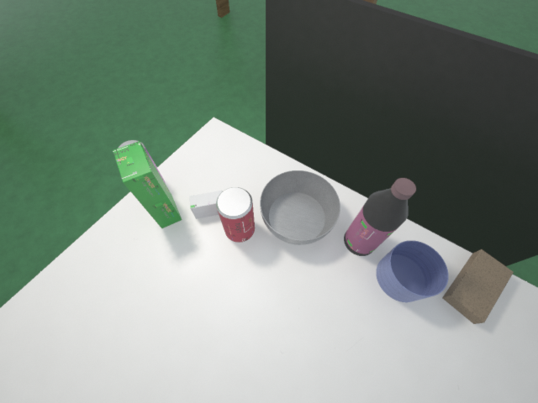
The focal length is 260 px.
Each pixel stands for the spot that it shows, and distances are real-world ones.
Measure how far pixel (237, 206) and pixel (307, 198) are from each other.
~8.1 in.
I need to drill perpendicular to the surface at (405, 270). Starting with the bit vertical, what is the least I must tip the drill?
~0°.
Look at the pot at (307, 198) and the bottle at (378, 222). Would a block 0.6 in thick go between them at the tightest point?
Yes.
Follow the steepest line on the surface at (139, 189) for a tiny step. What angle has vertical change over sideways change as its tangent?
~90°.
